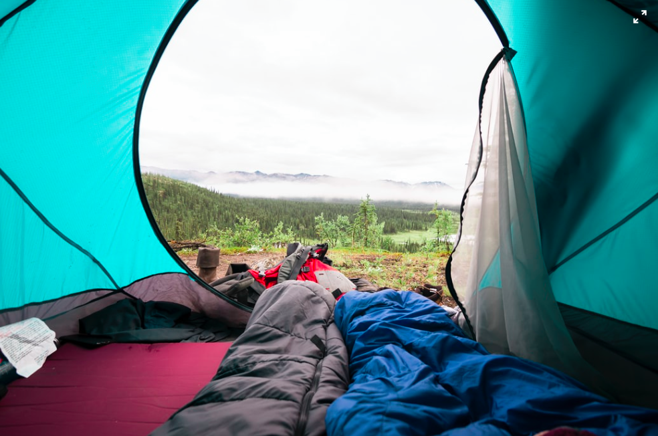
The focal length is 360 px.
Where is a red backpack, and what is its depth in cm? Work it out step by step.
Pixel: (285, 271)
Opposite edges: (212, 286), (340, 271)
Apparent size = sqrt((340 - 212)^2 + (286 - 271)^2) = 129 px
True size: about 65.0 cm
Depth = focal length * true size / apparent size = 360 * 65.0 / 129 = 181.4 cm
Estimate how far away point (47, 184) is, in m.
1.439
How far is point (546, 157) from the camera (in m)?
1.275
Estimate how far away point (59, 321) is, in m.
1.449
